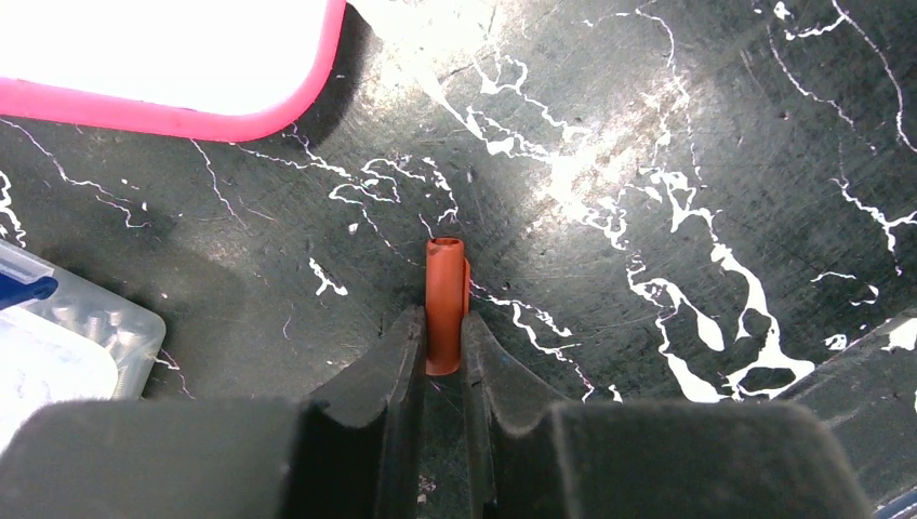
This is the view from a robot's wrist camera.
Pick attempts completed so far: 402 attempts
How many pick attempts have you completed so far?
402 attempts

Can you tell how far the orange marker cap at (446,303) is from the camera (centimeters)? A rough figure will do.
14

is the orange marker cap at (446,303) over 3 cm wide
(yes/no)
no

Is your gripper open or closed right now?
Closed on an object

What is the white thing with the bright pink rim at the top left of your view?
It looks like part of a white tray or board with a rounded pink edge.

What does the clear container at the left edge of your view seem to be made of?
It seems to be made of clear plastic.

